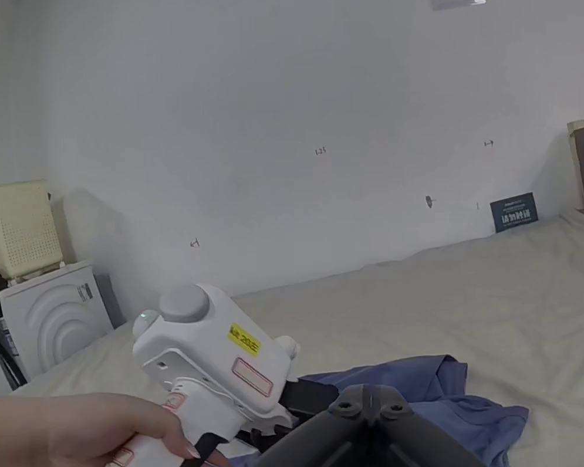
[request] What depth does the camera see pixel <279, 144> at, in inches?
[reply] 48.6 in
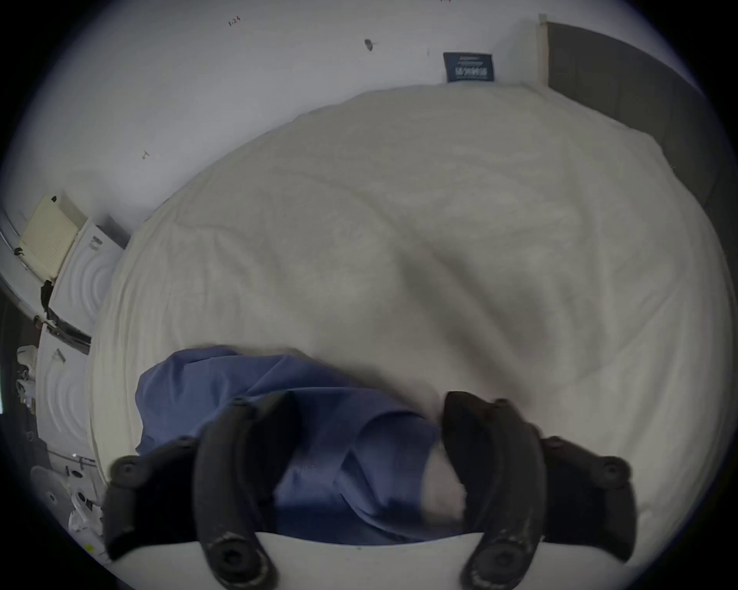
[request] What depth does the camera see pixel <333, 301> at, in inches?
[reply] 5.6 in
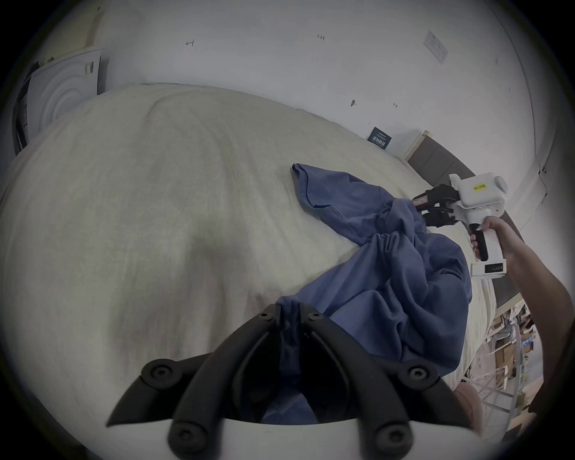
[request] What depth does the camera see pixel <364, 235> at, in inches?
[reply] 8.5 in
